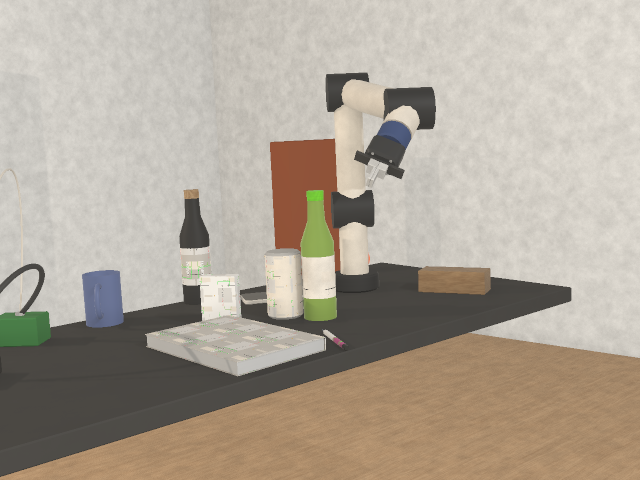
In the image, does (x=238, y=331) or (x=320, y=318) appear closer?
(x=238, y=331)

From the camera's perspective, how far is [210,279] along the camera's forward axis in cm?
139.6

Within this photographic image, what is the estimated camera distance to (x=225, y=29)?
4.99 meters

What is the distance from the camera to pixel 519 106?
3.76 m

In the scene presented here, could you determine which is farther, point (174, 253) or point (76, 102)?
point (174, 253)

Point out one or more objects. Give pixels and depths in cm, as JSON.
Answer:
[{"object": "book", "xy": [235, 344], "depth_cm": 119.4}, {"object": "bottle", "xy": [193, 248], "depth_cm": 157.9}]

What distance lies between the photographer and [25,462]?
35.03 inches

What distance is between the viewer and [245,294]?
1.64 m

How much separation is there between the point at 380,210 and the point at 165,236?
139.8cm

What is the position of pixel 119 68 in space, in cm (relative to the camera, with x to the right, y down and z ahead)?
(-116.2, -99.4, 456.8)

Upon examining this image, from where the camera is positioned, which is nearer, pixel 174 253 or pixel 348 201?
pixel 348 201

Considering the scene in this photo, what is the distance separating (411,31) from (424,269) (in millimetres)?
2736

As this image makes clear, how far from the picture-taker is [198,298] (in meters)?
1.59

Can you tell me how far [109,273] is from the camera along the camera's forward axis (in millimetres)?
1487

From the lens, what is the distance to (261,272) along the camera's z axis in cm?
505.9

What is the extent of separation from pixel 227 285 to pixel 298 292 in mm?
133

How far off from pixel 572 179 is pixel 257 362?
283.8cm

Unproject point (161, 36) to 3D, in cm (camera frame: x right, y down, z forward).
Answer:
(-96.2, -123.5, 478.2)
